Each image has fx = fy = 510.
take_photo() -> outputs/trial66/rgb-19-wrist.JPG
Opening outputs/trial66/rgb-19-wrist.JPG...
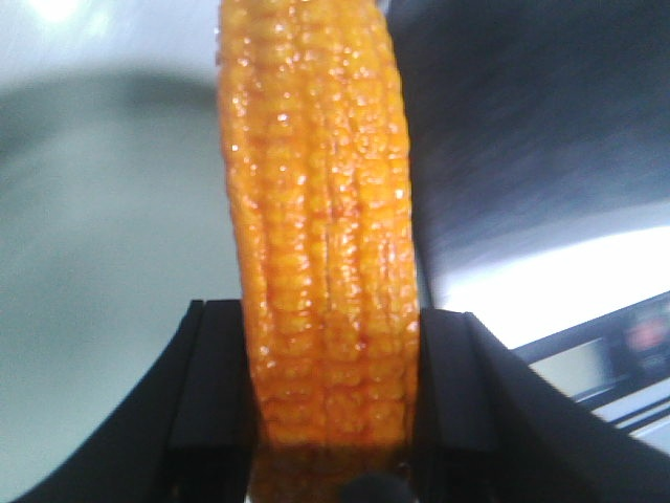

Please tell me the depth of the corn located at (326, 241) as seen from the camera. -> 9.2 cm
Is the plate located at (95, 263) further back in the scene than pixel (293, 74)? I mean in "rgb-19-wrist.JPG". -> Yes
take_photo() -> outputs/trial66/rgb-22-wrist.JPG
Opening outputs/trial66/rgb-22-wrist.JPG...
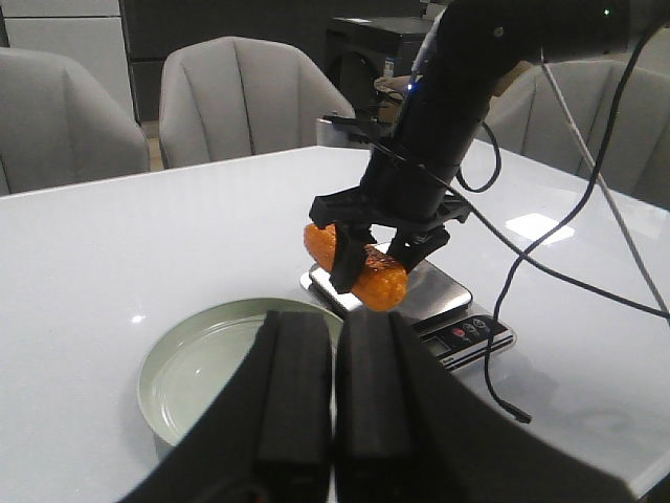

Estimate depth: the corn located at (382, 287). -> 40.1 cm
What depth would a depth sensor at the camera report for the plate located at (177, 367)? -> 46.1 cm
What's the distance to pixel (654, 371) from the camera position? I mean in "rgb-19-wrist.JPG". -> 20.9 cm
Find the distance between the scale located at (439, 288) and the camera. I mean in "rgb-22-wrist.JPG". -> 54.6 cm
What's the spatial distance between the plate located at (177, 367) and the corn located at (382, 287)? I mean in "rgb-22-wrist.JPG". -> 20.3 cm
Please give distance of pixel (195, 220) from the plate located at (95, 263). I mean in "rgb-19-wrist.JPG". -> 3.7 cm
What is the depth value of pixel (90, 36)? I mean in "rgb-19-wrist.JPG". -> 17.1 cm
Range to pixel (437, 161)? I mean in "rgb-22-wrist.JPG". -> 37.2 cm
